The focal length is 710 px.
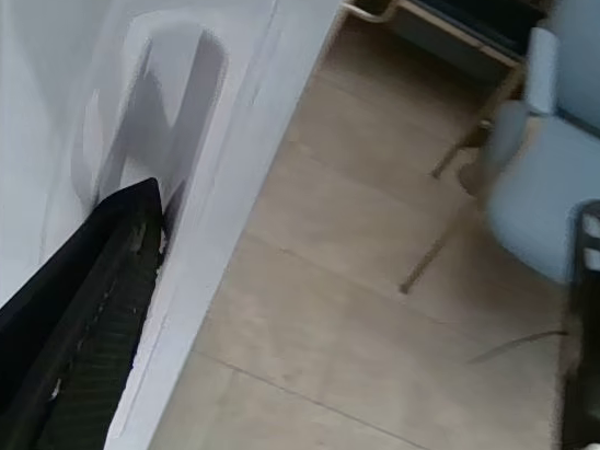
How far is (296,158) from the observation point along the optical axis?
178.7cm

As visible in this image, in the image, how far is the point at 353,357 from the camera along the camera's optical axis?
4.944ft

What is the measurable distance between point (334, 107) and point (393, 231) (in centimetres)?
40.8

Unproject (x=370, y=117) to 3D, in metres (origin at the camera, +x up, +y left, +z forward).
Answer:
(0.301, -0.202, 1.982)

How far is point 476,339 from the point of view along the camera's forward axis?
5.450 feet

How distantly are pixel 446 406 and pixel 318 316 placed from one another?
1.118ft

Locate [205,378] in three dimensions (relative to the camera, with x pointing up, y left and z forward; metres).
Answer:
(-0.288, 0.174, 1.362)

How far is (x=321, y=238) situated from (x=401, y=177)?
1.139 ft

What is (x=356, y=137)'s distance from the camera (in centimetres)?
191.2

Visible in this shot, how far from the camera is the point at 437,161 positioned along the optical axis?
6.516 feet

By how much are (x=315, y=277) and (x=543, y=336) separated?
61.8 cm

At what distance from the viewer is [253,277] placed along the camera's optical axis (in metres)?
1.54

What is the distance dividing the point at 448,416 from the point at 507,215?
0.47m

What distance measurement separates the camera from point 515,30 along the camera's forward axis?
6.832 feet

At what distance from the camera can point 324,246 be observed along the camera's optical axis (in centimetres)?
166.0

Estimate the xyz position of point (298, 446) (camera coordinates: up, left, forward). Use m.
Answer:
(-0.417, 0.000, 1.347)

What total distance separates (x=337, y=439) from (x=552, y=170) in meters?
0.71

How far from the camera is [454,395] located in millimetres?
1543
